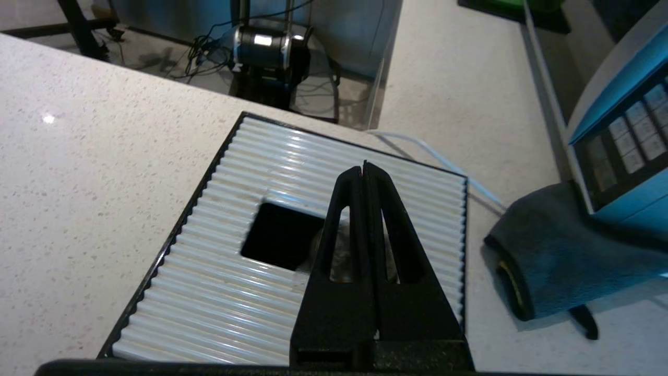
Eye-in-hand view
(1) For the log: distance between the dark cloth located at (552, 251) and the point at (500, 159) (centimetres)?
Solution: 14.2 cm
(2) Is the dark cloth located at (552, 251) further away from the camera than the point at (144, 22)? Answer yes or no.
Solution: No
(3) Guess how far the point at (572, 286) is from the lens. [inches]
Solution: 11.5 in
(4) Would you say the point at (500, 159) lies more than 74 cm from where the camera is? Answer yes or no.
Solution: No
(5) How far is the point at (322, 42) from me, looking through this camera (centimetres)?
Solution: 151.4 cm
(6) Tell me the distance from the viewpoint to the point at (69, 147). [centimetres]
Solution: 32.3 cm
